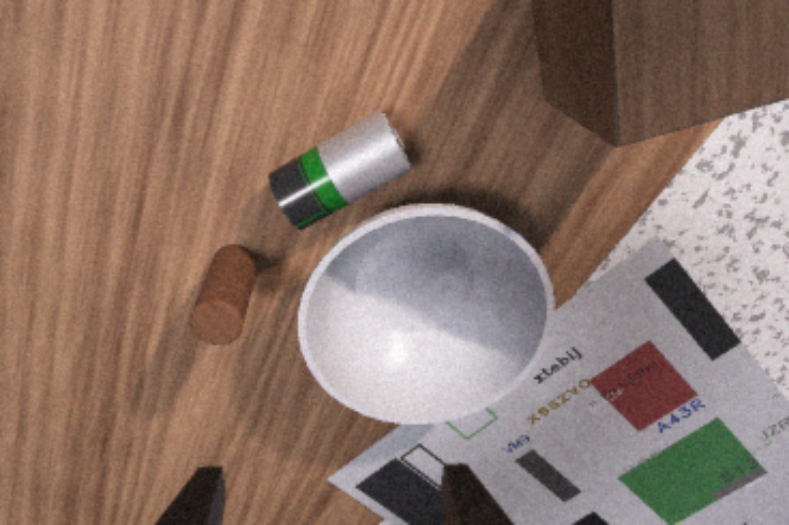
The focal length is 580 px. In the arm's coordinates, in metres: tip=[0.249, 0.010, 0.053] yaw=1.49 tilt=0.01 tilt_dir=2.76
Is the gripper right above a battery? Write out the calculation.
Battery: pixel (339, 170)
Where the gripper would land: (332, 200)
Gap right in the picture ≈ 0.003 m
Gap up in the picture ≈ 0.011 m
Picture right, in the arm's axes = (cos(yaw), sin(yaw)) = (cos(1.49), sin(1.49)) = (0.081, 0.997)
Picture up, in the arm's axes = (-sin(yaw), cos(yaw)) = (-0.997, 0.081)
Move = gap right * picture right + gap up * picture up = 0.003 * (0.081, 0.997) + 0.011 * (-0.997, 0.081) = (-0.011, 0.004) m
New position = tip + move = (0.249, 0.010) + (-0.011, 0.004) = (0.238, 0.014) m
Distance to move = sqrt((-0.011)^2 + 0.004^2) = 0.012 m
Lined up (within 0.02 m)? 0.012 < 0.02, so yes
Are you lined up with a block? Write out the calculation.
Block: pixel (674, 16)
Where the gripper would land: (332, 200)
Gap right in the picture ≈ 0.090 m
Gap up in the picture ≈ 0.066 m
Picture right, in the arm's axes = (cos(yaw), sin(yaw)) = (cos(1.49), sin(1.49)) = (0.081, 0.997)
Picture up, in the arm's axes = (-sin(yaw), cos(yaw)) = (-0.997, 0.081)
Move = gap right * picture right + gap up * picture up = 0.090 * (0.081, 0.997) + 0.066 * (-0.997, 0.081) = (-0.059, 0.095) m
New position = tip + move = (0.249, 0.010) + (-0.059, 0.095) = (0.190, 0.105) m
Distance to move = sqrt((-0.059)^2 + 0.095^2) = 0.112 m
Lined up (within 0.02 m)? 0.112 >= 0.02, so no
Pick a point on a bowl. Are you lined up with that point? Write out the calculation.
Bowl: pixel (425, 313)
Where the gripper would land: (332, 200)
Gap right in the picture ≈ 0.042 m
Gap up in the picture ≈ -0.065 m
Picture right, in the arm's axes = (cos(yaw), sin(yaw)) = (cos(1.49), sin(1.49)) = (0.081, 0.997)
Picture up, in the arm's axes = (-sin(yaw), cos(yaw)) = (-0.997, 0.081)
Move = gap right * picture right + gap up * picture up = 0.042 * (0.081, 0.997) + (-0.065) * (-0.997, 0.081) = (0.068, 0.037) m
New position = tip + move = (0.249, 0.010) + (0.068, 0.037) = (0.317, 0.047) m
Distance to move = sqrt(0.068^2 + 0.037^2) = 0.077 m
Lined up (within 0.02 m)? 0.077 >= 0.02, so no
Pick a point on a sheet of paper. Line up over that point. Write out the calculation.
Sheet of paper: pixel (639, 466)
Where the gripper would land: (332, 200)
Gap right in the picture ≈ 0.172 m
Gap up in the picture ≈ -0.170 m
Picture right, in the arm's axes = (cos(yaw), sin(yaw)) = (cos(1.49), sin(1.49)) = (0.081, 0.997)
Picture up, in the arm's axes = (-sin(yaw), cos(yaw)) = (-0.997, 0.081)
Move = gap right * picture right + gap up * picture up = 0.172 * (0.081, 0.997) + (-0.170) * (-0.997, 0.081) = (0.183, 0.158) m
New position = tip + move = (0.249, 0.010) + (0.183, 0.158) = (0.432, 0.168) m
Distance to move = sqrt(0.183^2 + 0.158^2) = 0.242 m
Already lined up (within 0.02 m)? 0.242 >= 0.02, so no
